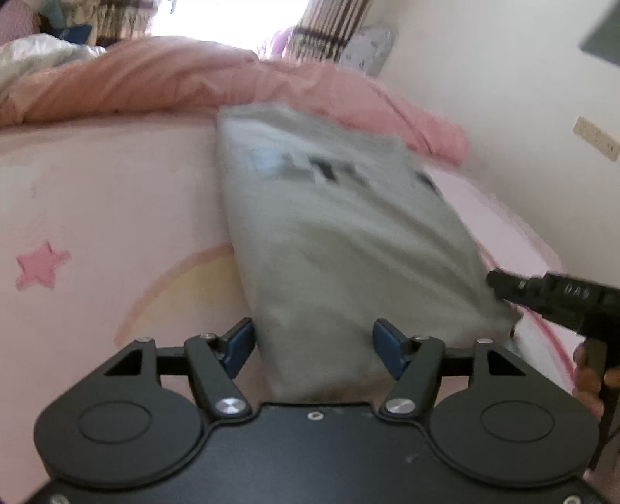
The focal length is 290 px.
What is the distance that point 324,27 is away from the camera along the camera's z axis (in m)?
1.881

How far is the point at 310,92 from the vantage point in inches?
25.91

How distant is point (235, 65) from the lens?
1.815 ft

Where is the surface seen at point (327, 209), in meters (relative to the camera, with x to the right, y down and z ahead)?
(0.008, -0.031, 0.210)

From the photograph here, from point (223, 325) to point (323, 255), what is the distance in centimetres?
7.6

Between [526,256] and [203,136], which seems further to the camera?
[526,256]

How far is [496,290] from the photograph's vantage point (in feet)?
0.753

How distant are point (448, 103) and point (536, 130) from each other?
0.671m

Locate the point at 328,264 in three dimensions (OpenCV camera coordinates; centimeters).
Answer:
(0.7, 0.7, 16.7)

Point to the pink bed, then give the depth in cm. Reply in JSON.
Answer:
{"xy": [97, 202], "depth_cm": 20.3}

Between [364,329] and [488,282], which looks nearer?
[364,329]

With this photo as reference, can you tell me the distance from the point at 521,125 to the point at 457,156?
709 mm

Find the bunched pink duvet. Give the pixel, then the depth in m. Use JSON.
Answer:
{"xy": [217, 81], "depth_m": 0.517}

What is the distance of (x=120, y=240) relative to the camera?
0.603 feet

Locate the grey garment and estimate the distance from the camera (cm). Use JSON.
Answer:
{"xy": [340, 248], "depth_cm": 17.8}

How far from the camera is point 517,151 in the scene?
116.8 centimetres

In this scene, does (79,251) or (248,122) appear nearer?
(79,251)

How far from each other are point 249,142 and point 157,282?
170mm

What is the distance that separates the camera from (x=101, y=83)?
359 millimetres

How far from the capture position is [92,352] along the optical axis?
0.388 feet
